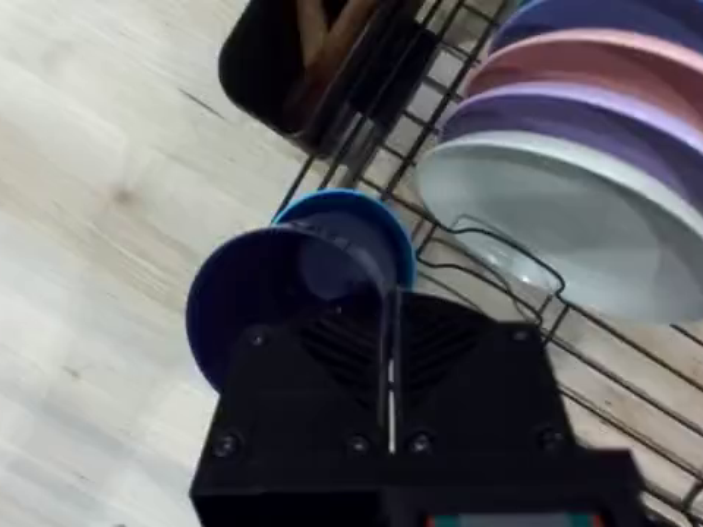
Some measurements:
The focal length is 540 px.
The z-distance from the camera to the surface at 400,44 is 33 cm.
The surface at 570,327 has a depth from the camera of 38 cm.
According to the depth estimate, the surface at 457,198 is 33 cm from the camera.
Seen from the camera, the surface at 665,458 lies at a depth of 38 cm.
